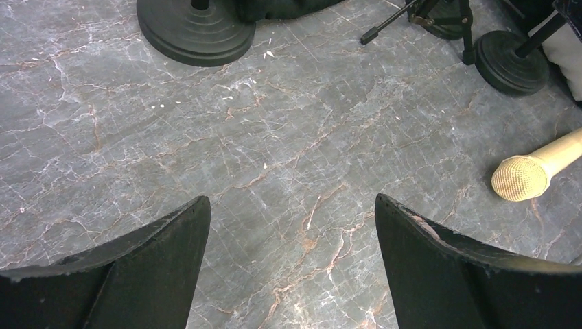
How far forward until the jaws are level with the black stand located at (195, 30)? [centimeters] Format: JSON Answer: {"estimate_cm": 19.0}
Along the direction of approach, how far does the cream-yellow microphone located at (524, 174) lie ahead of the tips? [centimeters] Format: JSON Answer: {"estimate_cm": 10.6}
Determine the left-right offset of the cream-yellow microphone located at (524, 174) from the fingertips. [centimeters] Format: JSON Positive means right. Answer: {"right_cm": 24.2}
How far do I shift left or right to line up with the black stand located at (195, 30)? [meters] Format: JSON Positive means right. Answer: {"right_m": -0.090}
